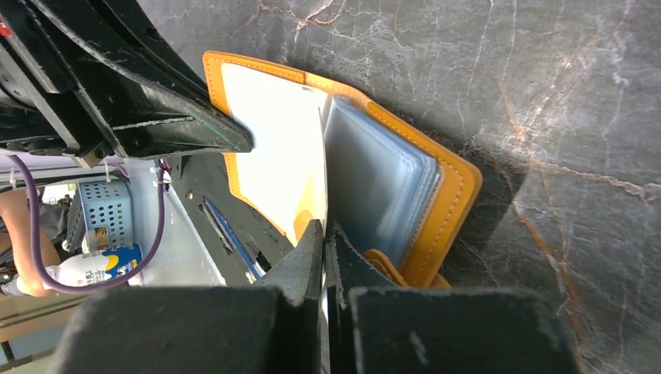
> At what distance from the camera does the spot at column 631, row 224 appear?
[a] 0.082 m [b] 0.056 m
[a] 0.082 m
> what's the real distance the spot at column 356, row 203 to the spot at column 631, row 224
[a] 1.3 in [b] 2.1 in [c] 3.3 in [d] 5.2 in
[c] 3.3 in
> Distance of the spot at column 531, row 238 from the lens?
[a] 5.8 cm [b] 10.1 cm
[b] 10.1 cm
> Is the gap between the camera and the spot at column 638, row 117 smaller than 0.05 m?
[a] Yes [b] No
[b] No
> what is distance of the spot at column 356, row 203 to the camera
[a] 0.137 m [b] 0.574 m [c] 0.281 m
[a] 0.137 m
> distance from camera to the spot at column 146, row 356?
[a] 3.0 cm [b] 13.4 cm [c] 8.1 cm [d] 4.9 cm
[a] 3.0 cm
